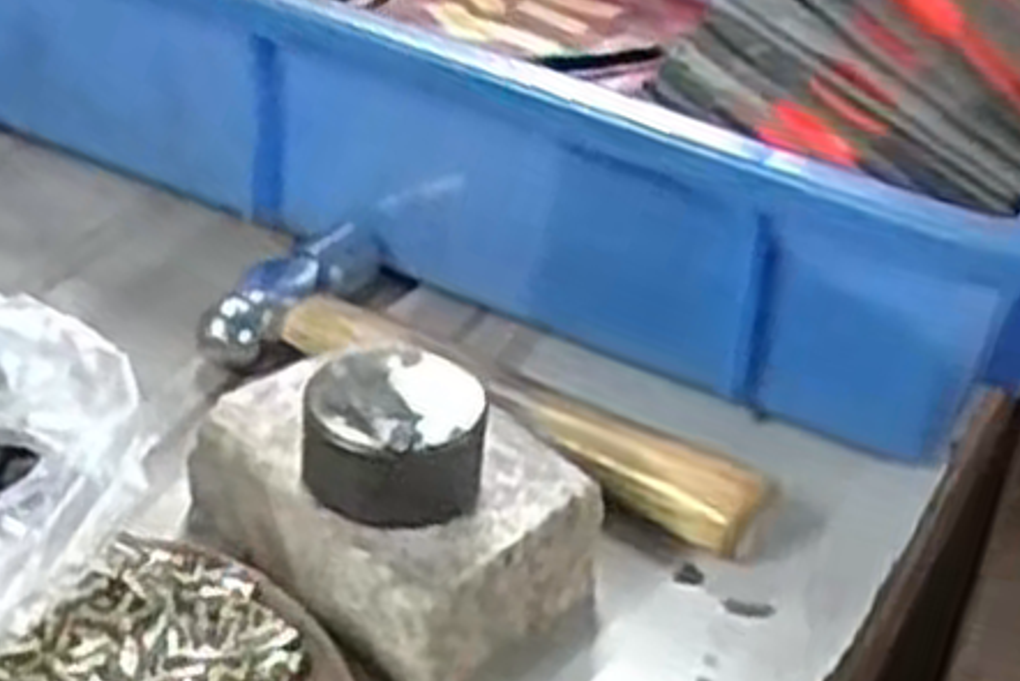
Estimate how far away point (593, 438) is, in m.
0.451
